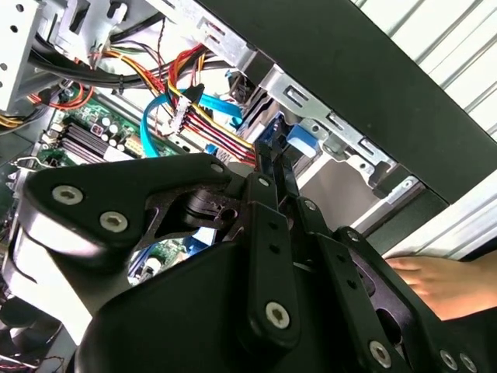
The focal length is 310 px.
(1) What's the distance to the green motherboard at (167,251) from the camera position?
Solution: 15.9 inches
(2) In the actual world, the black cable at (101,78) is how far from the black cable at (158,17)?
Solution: 3.2 inches
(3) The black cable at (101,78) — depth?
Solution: 9.4 inches
